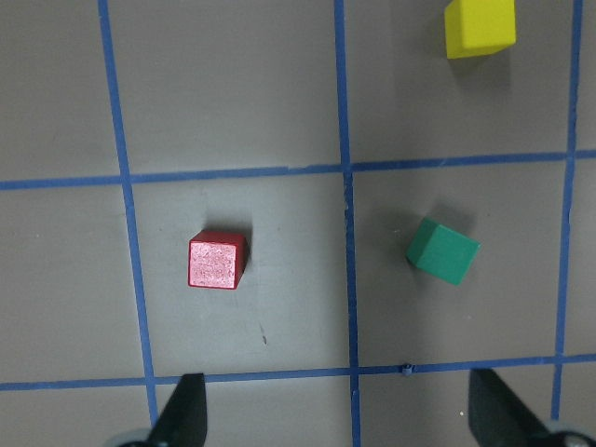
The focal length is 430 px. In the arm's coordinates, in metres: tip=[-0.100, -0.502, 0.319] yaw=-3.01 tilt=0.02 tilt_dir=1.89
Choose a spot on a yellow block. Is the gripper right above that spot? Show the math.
Yellow block: at (479, 25)
Spot straight below the gripper: (312, 238)
Offset right in the picture ≈ 0.156 m
Offset up in the picture ≈ 0.207 m
Picture right, in the arm's axes = (cos(yaw), sin(yaw)) = (cos(-3.01), sin(-3.01)) = (-0.991, -0.131)
Picture up, in the arm's axes = (-sin(yaw), cos(yaw)) = (0.131, -0.991)
Move = offset right × picture right + offset up × picture up = 0.156 × (-0.991, -0.131) + 0.207 × (0.131, -0.991) = (-0.127, -0.226) m
Goal = tip + move = (-0.100, -0.502) + (-0.127, -0.226) = (-0.227, -0.728) m
Length of the move = √((-0.127)² + (-0.226)²) = 0.259 m
Lined up (within 0.02 m)? 0.259 ≥ 0.02, so no
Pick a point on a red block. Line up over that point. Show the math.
Red block: at (218, 253)
Spot straight below the gripper: (312, 238)
Offset right in the picture ≈ -0.098 m
Offset up in the picture ≈ -0.006 m
Picture right, in the arm's axes = (cos(yaw), sin(yaw)) = (cos(-3.01), sin(-3.01)) = (-0.991, -0.131)
Picture up, in the arm's axes = (-sin(yaw), cos(yaw)) = (0.131, -0.991)
Move = offset right × picture right + offset up × picture up = -0.098 × (-0.991, -0.131) + (-0.006) × (0.131, -0.991) = (0.096, 0.019) m
Goal = tip + move = (-0.100, -0.502) + (0.096, 0.019) = (-0.004, -0.483) m
Length of the move = √(0.096² + 0.019²) = 0.098 m
Lined up to begin with (within 0.02 m)? 0.098 ≥ 0.02, so no
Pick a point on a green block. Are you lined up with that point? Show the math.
Green block: at (441, 251)
Spot straight below the gripper: (312, 238)
Offset right in the picture ≈ 0.129 m
Offset up in the picture ≈ -0.008 m
Picture right, in the arm's axes = (cos(yaw), sin(yaw)) = (cos(-3.01), sin(-3.01)) = (-0.991, -0.131)
Picture up, in the arm's axes = (-sin(yaw), cos(yaw)) = (0.131, -0.991)
Move = offset right × picture right + offset up × picture up = 0.129 × (-0.991, -0.131) + (-0.008) × (0.131, -0.991) = (-0.129, -0.009) m
Goal = tip + move = (-0.100, -0.502) + (-0.129, -0.009) = (-0.229, -0.511) m
Length of the move = √((-0.129)² + (-0.009)²) = 0.129 m
Lined up (within 0.02 m)? 0.129 ≥ 0.02, so no
